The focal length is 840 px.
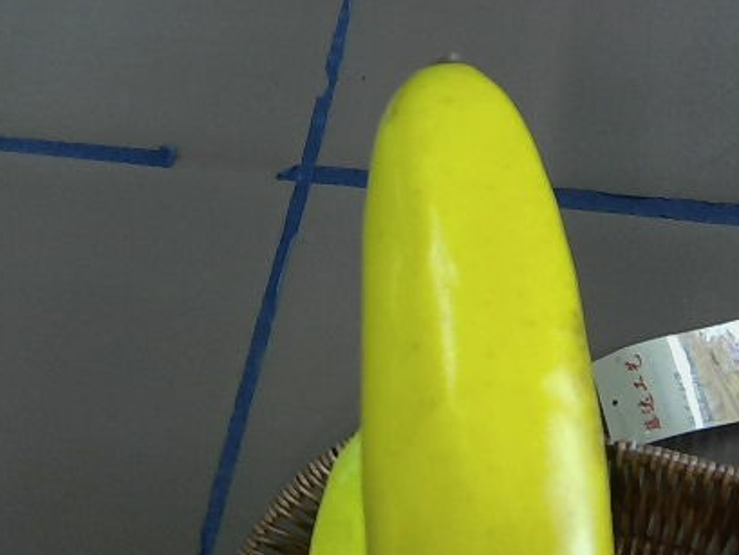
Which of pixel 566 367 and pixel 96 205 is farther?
pixel 96 205

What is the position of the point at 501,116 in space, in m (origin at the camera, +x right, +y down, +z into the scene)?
(0.023, -0.028, 0.146)

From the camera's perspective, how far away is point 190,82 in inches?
19.93

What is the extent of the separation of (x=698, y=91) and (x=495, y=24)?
111mm

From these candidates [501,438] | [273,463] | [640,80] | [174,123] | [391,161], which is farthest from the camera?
[174,123]

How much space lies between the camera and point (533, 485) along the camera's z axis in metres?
0.11

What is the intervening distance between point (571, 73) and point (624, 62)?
2.5cm

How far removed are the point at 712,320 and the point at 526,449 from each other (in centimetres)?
27.3

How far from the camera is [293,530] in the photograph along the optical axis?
1.206 ft

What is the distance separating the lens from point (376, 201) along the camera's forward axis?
0.14m

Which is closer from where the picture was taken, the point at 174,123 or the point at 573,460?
the point at 573,460

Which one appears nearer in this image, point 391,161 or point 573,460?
point 573,460

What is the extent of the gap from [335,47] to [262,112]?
2.17 inches

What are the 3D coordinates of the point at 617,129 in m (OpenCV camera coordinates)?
(0.118, -0.070, 0.391)

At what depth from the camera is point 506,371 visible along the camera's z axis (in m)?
0.12

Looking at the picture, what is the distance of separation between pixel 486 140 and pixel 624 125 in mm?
275

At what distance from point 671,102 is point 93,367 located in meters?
0.34

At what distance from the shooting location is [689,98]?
1.251ft

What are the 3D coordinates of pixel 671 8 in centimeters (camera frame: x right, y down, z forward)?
(14.6, -13.0, 39.7)

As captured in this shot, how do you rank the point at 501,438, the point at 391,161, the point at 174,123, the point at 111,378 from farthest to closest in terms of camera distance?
the point at 174,123 → the point at 111,378 → the point at 391,161 → the point at 501,438

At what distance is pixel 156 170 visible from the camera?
0.50 metres

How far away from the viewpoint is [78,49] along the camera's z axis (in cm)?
55.2

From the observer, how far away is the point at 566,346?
12.1cm
